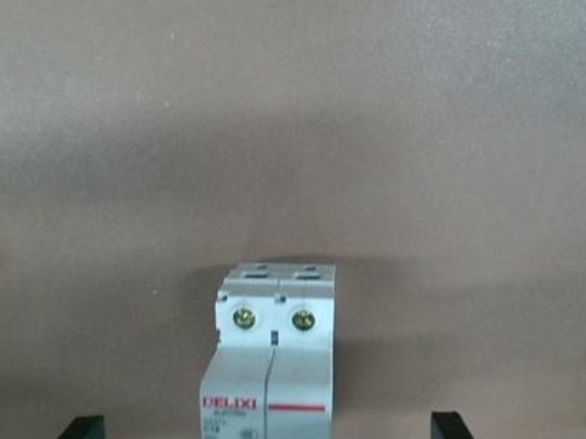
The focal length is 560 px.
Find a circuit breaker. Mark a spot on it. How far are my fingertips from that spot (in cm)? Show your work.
Where the fingertips would meet: at (268, 424), depth ≈ 16.4 cm
Circuit breaker: at (267, 431), depth ≈ 14.9 cm
Forward = object depth − fingertip depth = 14.9 − 16.4 = -1.5 cm
Right of the fingertips ≈ 0.1 cm
Down from the fingertips ≈ -0.3 cm
Straight-line distance = √(forward² + right² + down²) = √((-1.5)² + 0.1² + (-0.3)²) = 1.5 cm
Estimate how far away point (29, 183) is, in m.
0.206
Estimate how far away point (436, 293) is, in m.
0.205
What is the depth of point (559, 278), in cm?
20.0
